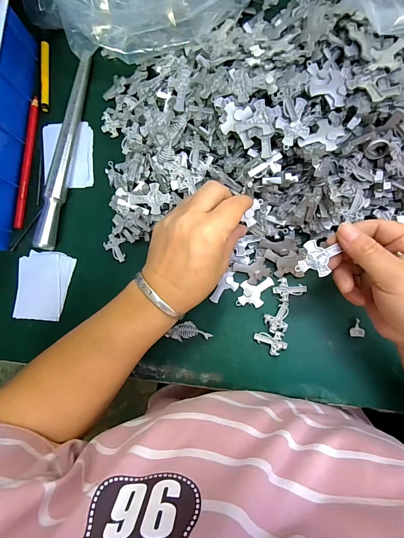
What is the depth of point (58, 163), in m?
0.331
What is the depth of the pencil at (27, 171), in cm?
35.0
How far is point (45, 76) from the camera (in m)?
0.352
